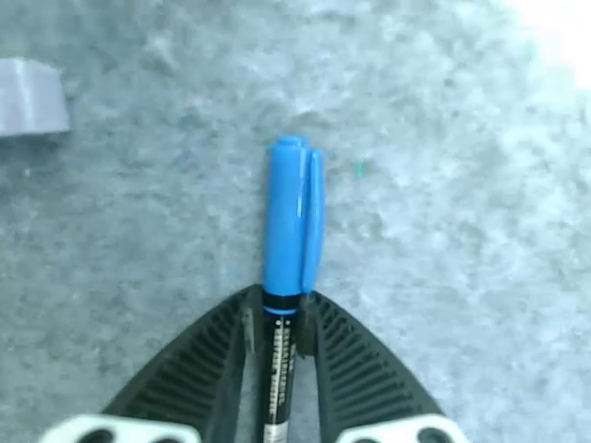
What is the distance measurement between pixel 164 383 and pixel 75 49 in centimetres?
8.4

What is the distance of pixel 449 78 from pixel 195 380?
3.66 inches

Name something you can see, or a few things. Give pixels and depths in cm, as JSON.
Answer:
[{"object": "blue capped plastic pen", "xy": [294, 217], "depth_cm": 10.5}]

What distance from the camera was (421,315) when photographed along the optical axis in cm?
12.1

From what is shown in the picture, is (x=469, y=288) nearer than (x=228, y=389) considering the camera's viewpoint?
No

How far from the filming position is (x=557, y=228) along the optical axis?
11.5 centimetres

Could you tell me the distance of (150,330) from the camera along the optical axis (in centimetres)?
12.4

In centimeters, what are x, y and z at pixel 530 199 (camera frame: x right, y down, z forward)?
(6.1, -0.6, 11.3)

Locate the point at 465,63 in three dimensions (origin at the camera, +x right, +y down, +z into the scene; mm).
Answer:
(40, -40, 105)

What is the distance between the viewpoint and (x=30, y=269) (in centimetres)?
11.9

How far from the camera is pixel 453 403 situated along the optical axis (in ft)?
0.42

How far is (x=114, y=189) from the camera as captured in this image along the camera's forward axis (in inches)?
4.47

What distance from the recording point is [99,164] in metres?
0.11

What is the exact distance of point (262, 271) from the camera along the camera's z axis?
0.390 ft

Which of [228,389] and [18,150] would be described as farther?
[18,150]

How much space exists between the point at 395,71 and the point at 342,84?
1.4 cm

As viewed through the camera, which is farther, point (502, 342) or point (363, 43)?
point (502, 342)

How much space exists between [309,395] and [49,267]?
8.5cm
